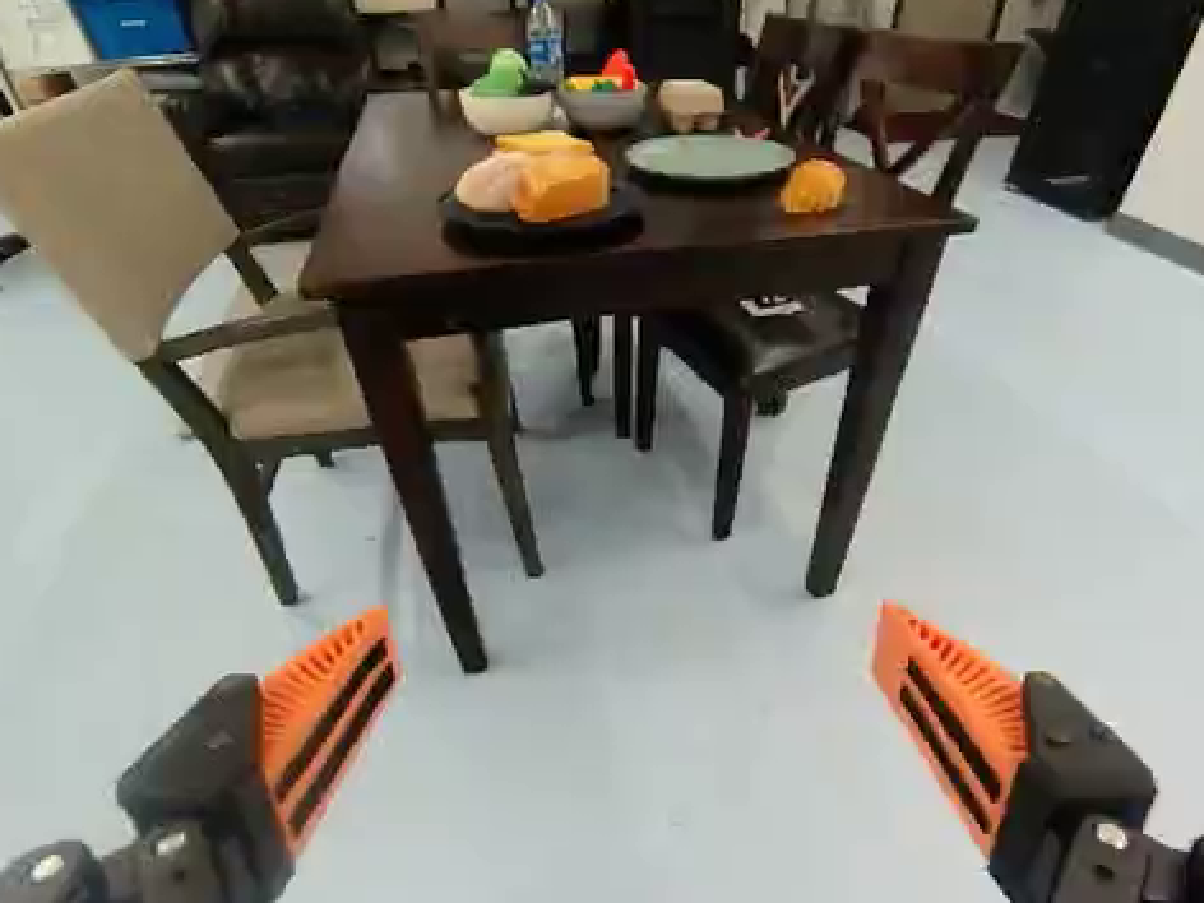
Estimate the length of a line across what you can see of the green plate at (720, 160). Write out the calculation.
Physical span ~ 25.1 cm
Opposite edges: (628, 160), (794, 160)
Span in pixels = 794 - 628 = 166 px
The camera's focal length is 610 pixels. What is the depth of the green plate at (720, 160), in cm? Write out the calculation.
Depth = focal length * physical span / span in pixels = 610 * 25.1 / 166 = 92.2 cm
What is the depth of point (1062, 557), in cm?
133.3
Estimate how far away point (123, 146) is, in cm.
88.6
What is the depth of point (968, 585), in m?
1.266
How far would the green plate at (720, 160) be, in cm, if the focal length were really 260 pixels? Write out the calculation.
Depth = focal length * physical span / span in pixels = 260 * 25.1 / 166 = 39.3 cm
